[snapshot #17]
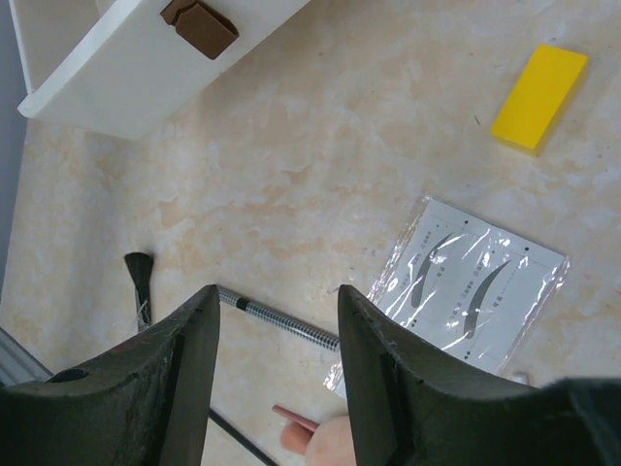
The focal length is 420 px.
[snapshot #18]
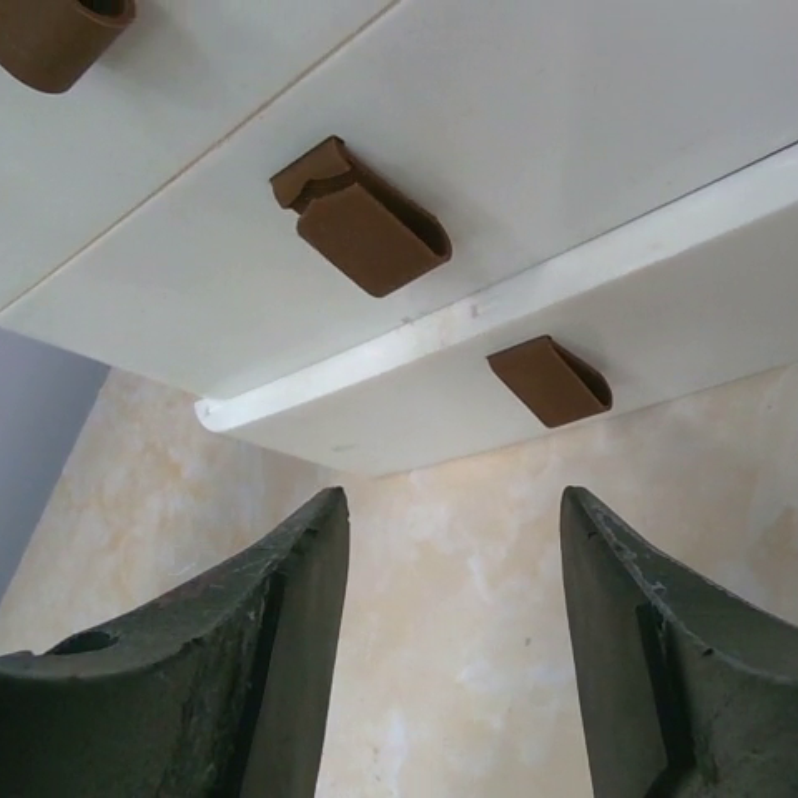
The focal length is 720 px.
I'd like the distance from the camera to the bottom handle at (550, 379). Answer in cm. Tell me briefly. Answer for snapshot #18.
20.1 cm.
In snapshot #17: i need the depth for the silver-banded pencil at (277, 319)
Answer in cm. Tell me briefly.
It's roughly 32.6 cm from the lens.
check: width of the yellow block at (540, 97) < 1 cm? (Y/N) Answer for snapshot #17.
N.
